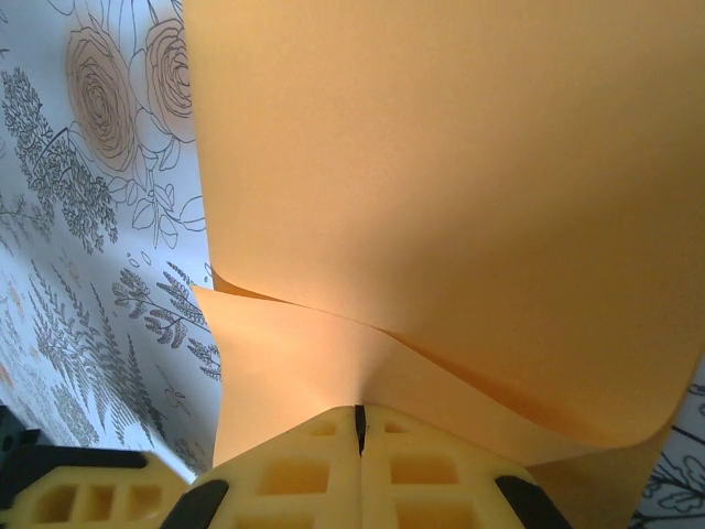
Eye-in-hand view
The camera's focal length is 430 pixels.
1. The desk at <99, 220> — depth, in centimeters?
I'd say 14.9 cm.
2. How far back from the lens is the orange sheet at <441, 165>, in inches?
The camera is 2.5 in from the orange sheet at <441, 165>.
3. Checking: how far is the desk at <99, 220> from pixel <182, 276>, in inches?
Around 2.0 in.
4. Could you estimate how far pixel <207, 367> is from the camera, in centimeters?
13.4 cm or so.
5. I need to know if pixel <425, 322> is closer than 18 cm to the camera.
Yes.
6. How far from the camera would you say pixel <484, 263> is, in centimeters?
Pixel <484, 263> sits about 6.5 cm away.
